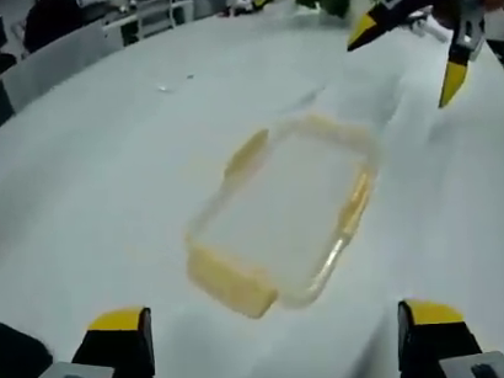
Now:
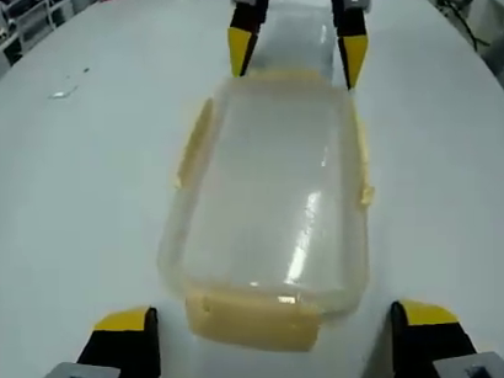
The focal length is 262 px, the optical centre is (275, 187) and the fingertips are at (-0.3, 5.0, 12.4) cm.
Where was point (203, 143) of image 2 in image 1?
[253, 160]
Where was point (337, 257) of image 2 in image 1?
[311, 263]
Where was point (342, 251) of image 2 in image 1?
[317, 260]
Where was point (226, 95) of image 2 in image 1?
[284, 131]
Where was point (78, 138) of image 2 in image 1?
[167, 126]
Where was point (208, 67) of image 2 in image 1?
[282, 100]
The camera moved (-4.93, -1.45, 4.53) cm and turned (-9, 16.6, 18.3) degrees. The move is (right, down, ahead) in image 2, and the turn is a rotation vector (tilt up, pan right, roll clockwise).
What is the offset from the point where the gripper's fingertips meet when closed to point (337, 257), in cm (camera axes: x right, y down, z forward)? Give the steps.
Match in image 1: (311, 263)
Lens distortion: small
With the camera's turn undone = (311, 263) rotated by (9, -16.6, -18.3) degrees = (251, 217)
Parallax in x = 251 - 337 = -86 px
Pixels from centre = 251 - 275 = -24 px
Depth = (focal length × move right - pixels from centre × move ahead) / parallax = (262 × (-4.93) - (-24) × 4.53) / (-86) = (-1291.66 - (-108.72)) / (-86) = -1182.94 / (-86) = 13.8 cm
Right of the camera ≈ 3.4 cm
Down from the camera ≈ 3.8 cm
From the fingertips = (right, down, depth) - fingertips = (3.4, 3.8, 13.8) - (-0.3, 5.0, 12.4) = (3.7, -1.2, 1.4) cm
Between the fingers? maybe
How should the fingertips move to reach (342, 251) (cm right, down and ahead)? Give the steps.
Match in image 1: (317, 260)
Lens distortion: small
With the camera's turn undone = (317, 260) rotated by (9, -16.6, -18.3) degrees = (255, 213)
Parallax in x = 255 - 342 = -87 px
Pixels from centre = 255 - 275 = -20 px
Depth = (focal length × move right - pixels from centre × move ahead) / parallax = (262 × (-4.93) - (-20) × 4.53) / (-87) = (-1291.66 - (-90.6)) / (-87) = -1201.06 / (-87) = 13.8 cm
Right of the camera ≈ 3.7 cm
Down from the camera ≈ 3.5 cm
From the fingertips = (right, down, depth) - fingertips = (3.7, 3.5, 13.8) - (-0.3, 5.0, 12.4) = (4.0, -1.5, 1.4) cm
Between the fingers? maybe
